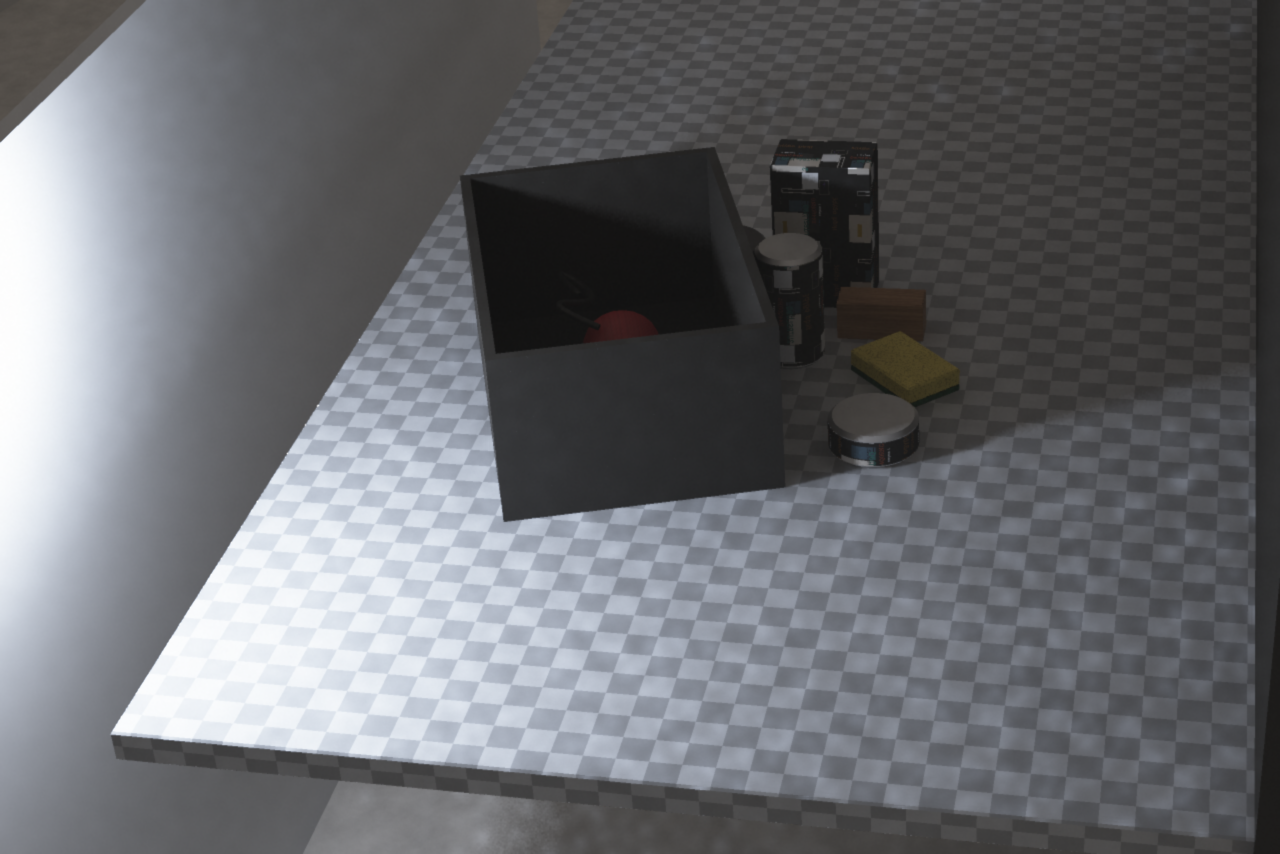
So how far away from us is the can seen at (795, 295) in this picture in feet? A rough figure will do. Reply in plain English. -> 8 ft or so.
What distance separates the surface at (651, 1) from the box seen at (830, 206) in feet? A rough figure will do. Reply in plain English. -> 3 ft or so.
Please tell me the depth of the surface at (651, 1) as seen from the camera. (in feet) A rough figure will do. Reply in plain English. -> 11 ft from the camera.
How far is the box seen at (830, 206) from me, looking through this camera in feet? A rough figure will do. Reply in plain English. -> I'd say 8 ft.
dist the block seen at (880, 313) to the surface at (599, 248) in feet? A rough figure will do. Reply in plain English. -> Roughly 1 ft in a straight line.
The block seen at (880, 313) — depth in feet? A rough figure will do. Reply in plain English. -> About 8 ft.
